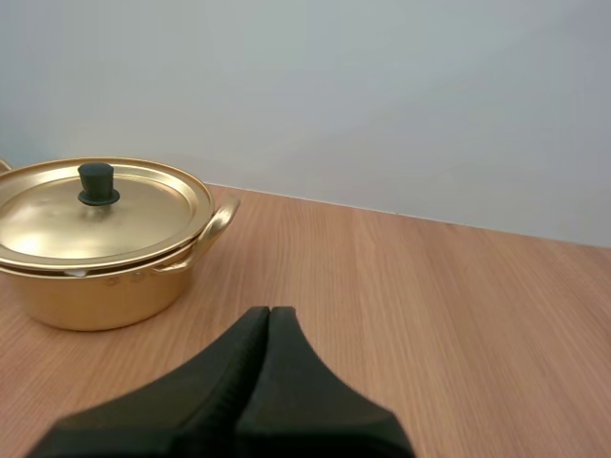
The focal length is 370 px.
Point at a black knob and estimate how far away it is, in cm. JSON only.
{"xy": [98, 191], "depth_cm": 26.8}
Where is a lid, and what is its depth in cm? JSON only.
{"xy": [121, 212], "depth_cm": 27.0}
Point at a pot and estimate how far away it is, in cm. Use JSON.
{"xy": [105, 239], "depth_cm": 24.3}
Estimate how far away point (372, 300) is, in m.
0.347
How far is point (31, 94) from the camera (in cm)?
44.2
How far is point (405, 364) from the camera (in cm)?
28.8
